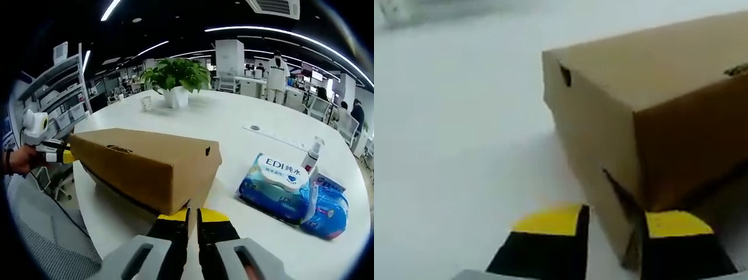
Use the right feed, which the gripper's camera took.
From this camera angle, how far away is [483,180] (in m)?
0.26

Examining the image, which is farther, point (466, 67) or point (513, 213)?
point (466, 67)

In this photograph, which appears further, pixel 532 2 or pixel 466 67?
pixel 532 2

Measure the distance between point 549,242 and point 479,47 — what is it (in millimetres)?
370

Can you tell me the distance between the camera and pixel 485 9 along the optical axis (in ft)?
1.59

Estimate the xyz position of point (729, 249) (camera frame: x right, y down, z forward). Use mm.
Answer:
(126, 93, 189)

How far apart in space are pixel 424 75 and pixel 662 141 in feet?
1.19

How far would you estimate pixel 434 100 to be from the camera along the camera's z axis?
33.3 cm

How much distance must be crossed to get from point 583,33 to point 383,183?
33.1 cm

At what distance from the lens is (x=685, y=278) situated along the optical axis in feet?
0.22

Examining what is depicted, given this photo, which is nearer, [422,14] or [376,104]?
[376,104]

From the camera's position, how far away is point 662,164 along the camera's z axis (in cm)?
10.3

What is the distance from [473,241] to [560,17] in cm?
36.0

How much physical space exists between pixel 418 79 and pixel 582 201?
0.28 metres

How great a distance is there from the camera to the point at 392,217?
0.23 m

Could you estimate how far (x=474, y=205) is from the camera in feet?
0.79

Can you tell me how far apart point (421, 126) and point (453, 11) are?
0.977 feet

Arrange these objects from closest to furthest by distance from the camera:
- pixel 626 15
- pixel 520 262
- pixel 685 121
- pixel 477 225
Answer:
pixel 520 262 < pixel 685 121 < pixel 477 225 < pixel 626 15

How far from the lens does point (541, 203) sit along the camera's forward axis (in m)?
0.24

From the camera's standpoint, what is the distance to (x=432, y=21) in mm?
477

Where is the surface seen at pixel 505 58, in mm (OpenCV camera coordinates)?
(-76, -107, 375)

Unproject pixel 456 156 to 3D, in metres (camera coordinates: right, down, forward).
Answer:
(-0.104, 0.019, 0.276)

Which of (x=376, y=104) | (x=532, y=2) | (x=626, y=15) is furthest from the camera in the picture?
(x=532, y=2)
